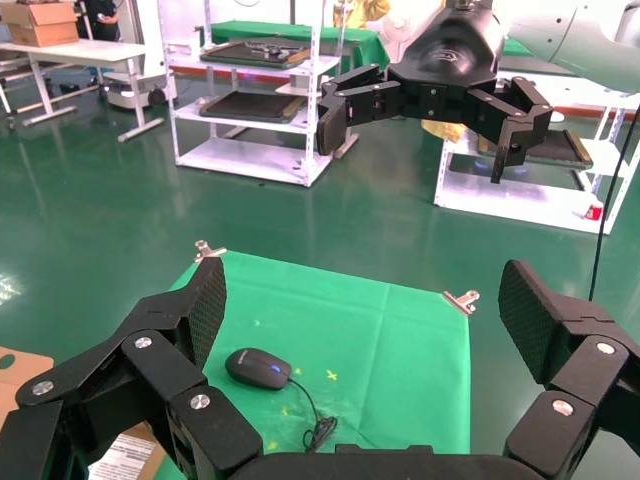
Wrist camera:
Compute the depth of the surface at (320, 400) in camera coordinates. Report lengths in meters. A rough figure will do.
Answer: Around 0.66 meters.
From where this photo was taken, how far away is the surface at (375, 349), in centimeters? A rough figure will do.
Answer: 75 centimeters from the camera.
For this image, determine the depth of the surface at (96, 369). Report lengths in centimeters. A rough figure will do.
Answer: Looks like 10 centimeters.
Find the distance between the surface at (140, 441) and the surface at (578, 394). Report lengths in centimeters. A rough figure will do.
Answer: 62 centimeters or so.
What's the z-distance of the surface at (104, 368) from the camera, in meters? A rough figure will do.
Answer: 0.10 meters, roughly.
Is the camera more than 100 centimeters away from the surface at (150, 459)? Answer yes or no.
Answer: No.
